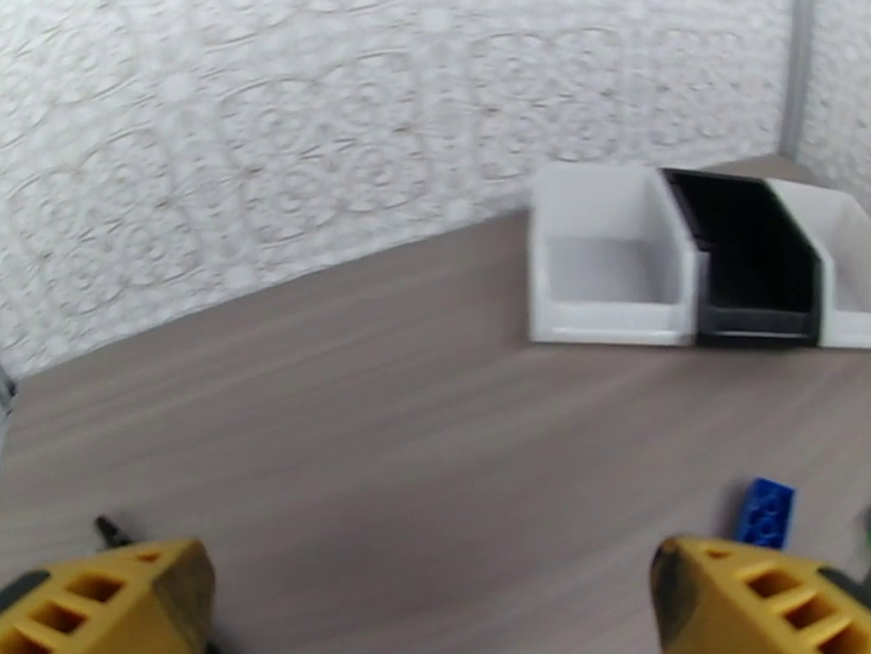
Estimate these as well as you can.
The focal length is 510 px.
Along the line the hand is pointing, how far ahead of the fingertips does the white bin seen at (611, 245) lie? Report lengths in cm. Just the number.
38.1

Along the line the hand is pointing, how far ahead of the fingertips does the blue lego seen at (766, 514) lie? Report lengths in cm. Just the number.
9.3

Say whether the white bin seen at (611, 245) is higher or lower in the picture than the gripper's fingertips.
Higher

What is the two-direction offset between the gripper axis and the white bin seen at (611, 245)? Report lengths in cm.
18.1 to the right, 5.2 down

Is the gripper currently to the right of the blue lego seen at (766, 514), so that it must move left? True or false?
False

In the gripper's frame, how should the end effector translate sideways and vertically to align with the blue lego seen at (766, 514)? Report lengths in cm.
20.1 to the right, 11.5 down

